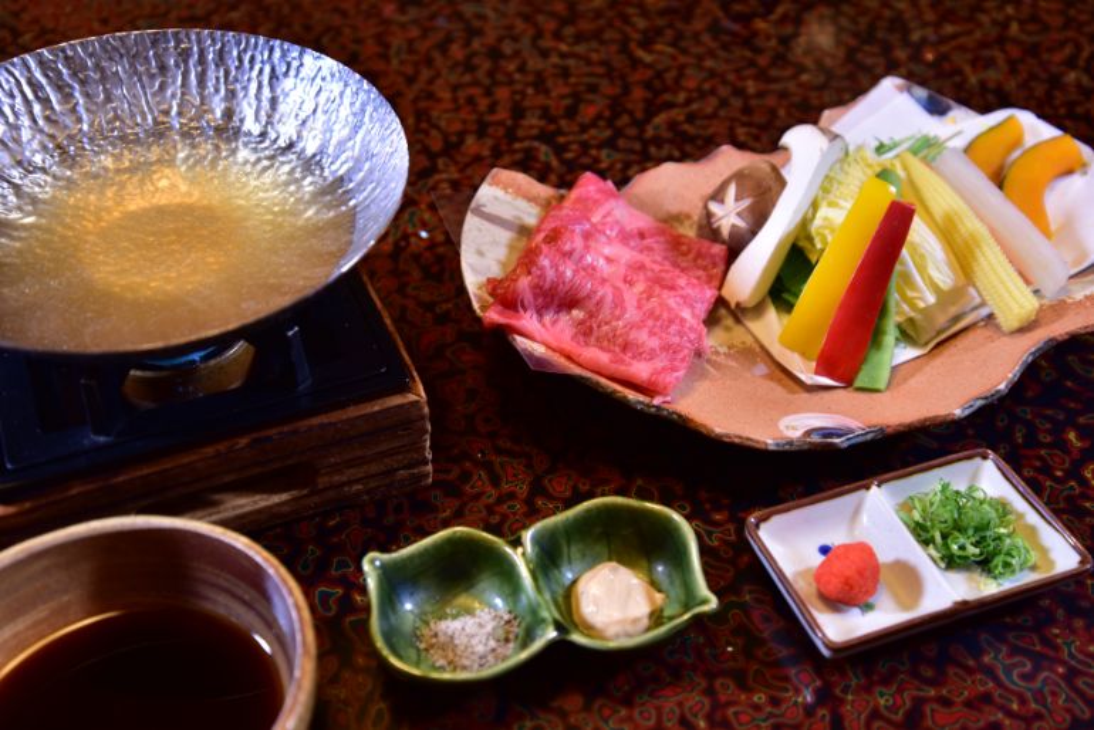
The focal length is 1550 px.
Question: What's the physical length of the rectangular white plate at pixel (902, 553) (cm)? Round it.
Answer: around 12 centimetres

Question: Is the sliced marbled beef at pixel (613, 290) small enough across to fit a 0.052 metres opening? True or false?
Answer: false

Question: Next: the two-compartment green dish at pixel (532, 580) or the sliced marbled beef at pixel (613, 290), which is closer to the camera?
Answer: the two-compartment green dish

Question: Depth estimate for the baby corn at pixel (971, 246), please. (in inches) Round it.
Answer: around 28 inches

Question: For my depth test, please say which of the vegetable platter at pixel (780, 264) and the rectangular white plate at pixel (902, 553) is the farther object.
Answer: the vegetable platter

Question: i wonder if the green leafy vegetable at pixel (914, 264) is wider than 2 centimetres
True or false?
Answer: true

